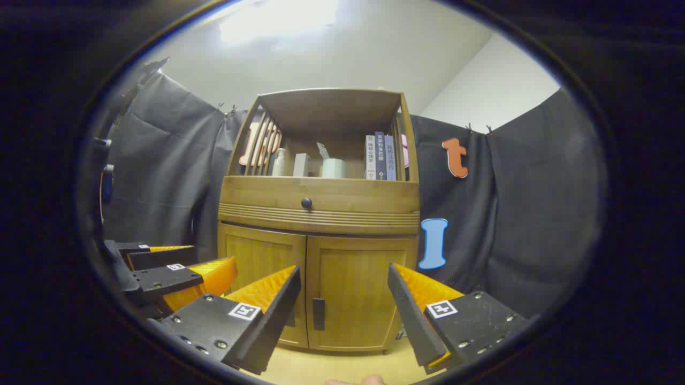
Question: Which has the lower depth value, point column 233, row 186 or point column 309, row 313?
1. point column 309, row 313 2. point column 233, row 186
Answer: 1. point column 309, row 313

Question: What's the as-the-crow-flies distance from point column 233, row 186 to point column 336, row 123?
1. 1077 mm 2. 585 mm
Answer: 2. 585 mm

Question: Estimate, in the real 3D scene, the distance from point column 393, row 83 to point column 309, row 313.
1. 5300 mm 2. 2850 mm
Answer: 2. 2850 mm

